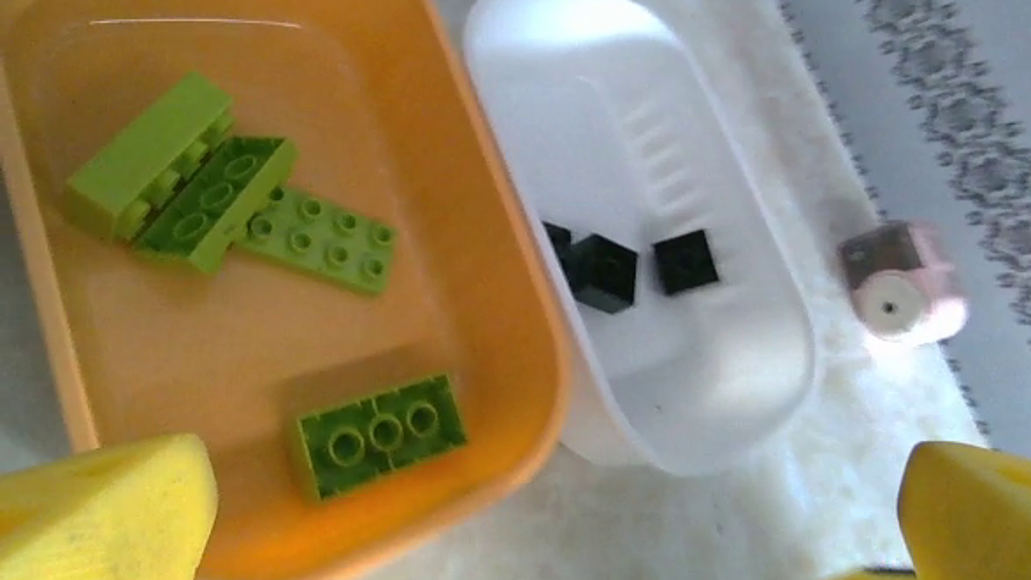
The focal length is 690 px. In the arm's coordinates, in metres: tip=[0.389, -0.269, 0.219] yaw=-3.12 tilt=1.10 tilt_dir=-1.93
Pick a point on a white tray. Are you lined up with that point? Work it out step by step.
White tray: pixel (598, 129)
Going straight down, the gripper lands at: (229, 552)
Offset right in the image ≈ 0.165 m
Offset up in the image ≈ 0.246 m
Image right, in the arm's axes = (cos(yaw), sin(yaw)) = (cos(-3.12), sin(-3.12)) = (-1.000, -0.022)
Image up, in the arm's axes = (-sin(yaw), cos(yaw)) = (0.022, -1.000)
Move = offset right * image right + offset up * image up = 0.165 * (-1.000, -0.022) + 0.246 * (0.022, -1.000) = (-0.160, -0.250) m
New position = tip + move = (0.389, -0.269) + (-0.160, -0.250) = (0.229, -0.519) m
Distance to move = sqrt((-0.160)^2 + (-0.250)^2) = 0.297 m
Lined up (within 0.02 m)? 0.297 >= 0.02, so no
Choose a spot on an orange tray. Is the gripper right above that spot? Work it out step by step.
Orange tray: pixel (176, 340)
Going straight down, the gripper lands at: (229, 552)
Offset right in the image ≈ -0.029 m
Offset up in the image ≈ 0.071 m
Image right, in the arm's axes = (cos(yaw), sin(yaw)) = (cos(-3.12), sin(-3.12)) = (-1.000, -0.022)
Image up, in the arm's axes = (-sin(yaw), cos(yaw)) = (0.022, -1.000)
Move = offset right * image right + offset up * image up = -0.029 * (-1.000, -0.022) + 0.071 * (0.022, -1.000) = (0.031, -0.070) m
New position = tip + move = (0.389, -0.269) + (0.031, -0.070) = (0.420, -0.339) m
Distance to move = sqrt(0.031^2 + (-0.070)^2) = 0.077 m
Lined up (within 0.02 m)? 0.077 >= 0.02, so no
